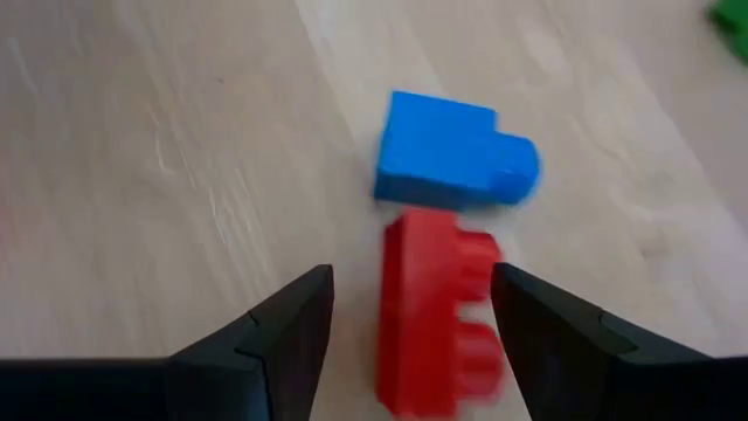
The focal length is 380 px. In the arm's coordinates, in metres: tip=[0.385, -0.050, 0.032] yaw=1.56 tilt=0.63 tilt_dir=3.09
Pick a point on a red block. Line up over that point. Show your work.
Red block: pixel (438, 306)
Where the gripper would land: (411, 279)
Error right in the picture ≈ 0.008 m
Error up in the picture ≈ -0.008 m
Picture right, in the arm's axes = (cos(yaw), sin(yaw)) = (cos(1.56), sin(1.56)) = (0.011, 1.000)
Picture up, in the arm's axes = (-sin(yaw), cos(yaw)) = (-1.000, 0.011)
Move = error right × picture right + error up × picture up = 0.008 × (0.011, 1.000) + (-0.008) × (-1.000, 0.011) = (0.008, 0.008) m
Target = tip + move = (0.385, -0.050) + (0.008, 0.008) = (0.393, -0.042) m
Length of the move = √(0.008² + 0.008²) = 0.011 m
Lined up before the move (within 0.02 m)? 0.011 < 0.02, so yes
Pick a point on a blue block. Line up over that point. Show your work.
Blue block: pixel (450, 161)
Where the gripper would land: (411, 279)
Error right in the picture ≈ 0.015 m
Error up in the picture ≈ 0.039 m
Picture right, in the arm's axes = (cos(yaw), sin(yaw)) = (cos(1.56), sin(1.56)) = (0.011, 1.000)
Picture up, in the arm's axes = (-sin(yaw), cos(yaw)) = (-1.000, 0.011)
Move = error right × picture right + error up × picture up = 0.015 × (0.011, 1.000) + 0.039 × (-1.000, 0.011) = (-0.039, 0.015) m
Target = tip + move = (0.385, -0.050) + (-0.039, 0.015) = (0.346, -0.035) m
Length of the move = √((-0.039)² + 0.015²) = 0.042 m
Lined up before the move (within 0.02 m)? 0.042 ≥ 0.02, so no
